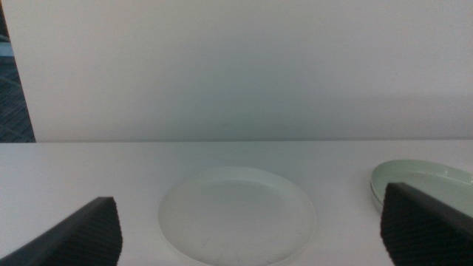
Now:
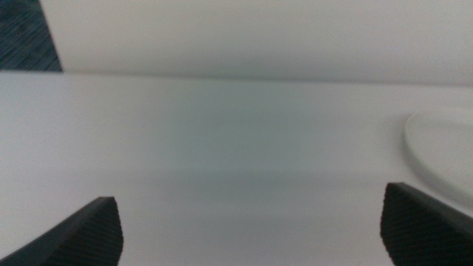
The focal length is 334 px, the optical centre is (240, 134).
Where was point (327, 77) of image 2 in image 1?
[292, 139]
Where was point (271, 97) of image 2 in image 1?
[239, 159]
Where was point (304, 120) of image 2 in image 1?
[272, 179]
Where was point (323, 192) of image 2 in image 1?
[295, 248]
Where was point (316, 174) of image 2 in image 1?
[287, 231]
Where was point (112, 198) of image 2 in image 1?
on the gripper
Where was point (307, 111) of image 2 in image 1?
[274, 171]
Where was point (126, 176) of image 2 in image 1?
hidden
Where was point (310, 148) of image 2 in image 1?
[279, 205]
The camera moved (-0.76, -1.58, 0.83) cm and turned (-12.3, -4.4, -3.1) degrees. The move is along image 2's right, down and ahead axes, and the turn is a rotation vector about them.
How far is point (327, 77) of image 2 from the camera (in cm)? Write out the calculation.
In image 1: (292, 139)
Lens distortion: small
Corrected for the turn = (292, 139) rotated by (12.3, 4.4, 3.1) degrees = (322, 70)
Disparity in y = 70 − 77 = -7 px, too small to triangulate
Depth by eye ≈ 64.2 cm
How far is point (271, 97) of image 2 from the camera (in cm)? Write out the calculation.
In image 1: (239, 159)
Lens distortion: small
Corrected for the turn = (239, 159) rotated by (12.3, 4.4, 3.1) degrees = (265, 88)
Disparity in y = 88 − 97 = -9 px, too small to triangulate
Depth by eye ≈ 52.4 cm
